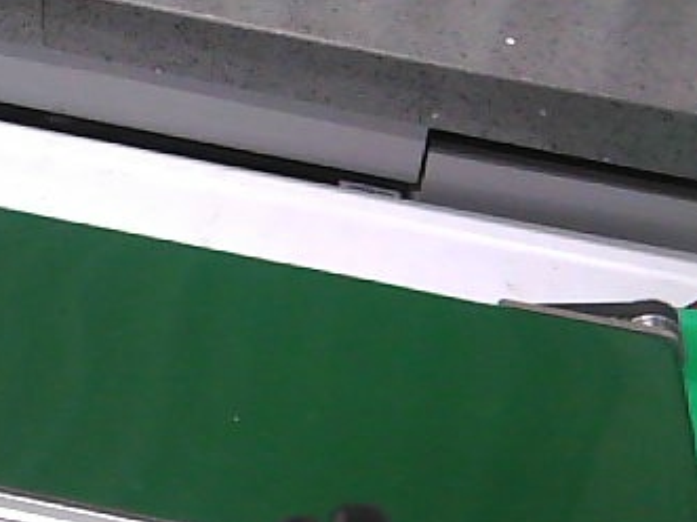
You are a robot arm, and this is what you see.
what's the real distance point (148, 45) to point (445, 405)
A. 306 millimetres
B. 169 millimetres
A
Judge whether point (148, 45) lies more than 400 millimetres away from the camera.
A. No
B. Yes
B
What is the distance between the camera and point (426, 163)?
A. 624 millimetres
B. 1190 millimetres
C. 4322 millimetres
D. 2268 millimetres
A
i need the depth for point (643, 139)
A. 283 millimetres
B. 579 millimetres
B
What's the length of the vector from point (643, 139) to point (639, 434)?
A. 132 millimetres
B. 236 millimetres
B
Give me the depth of point (445, 405).
A. 567 millimetres
B. 388 millimetres
B
